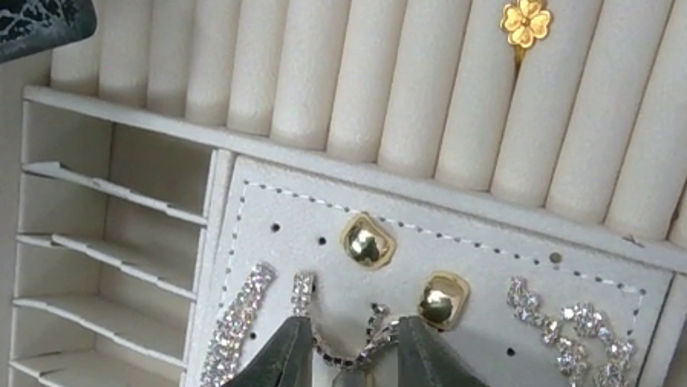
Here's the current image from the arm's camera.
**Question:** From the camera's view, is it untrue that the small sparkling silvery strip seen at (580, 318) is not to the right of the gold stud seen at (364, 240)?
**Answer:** yes

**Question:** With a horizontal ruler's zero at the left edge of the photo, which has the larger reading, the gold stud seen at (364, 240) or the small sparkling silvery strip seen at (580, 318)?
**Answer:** the small sparkling silvery strip

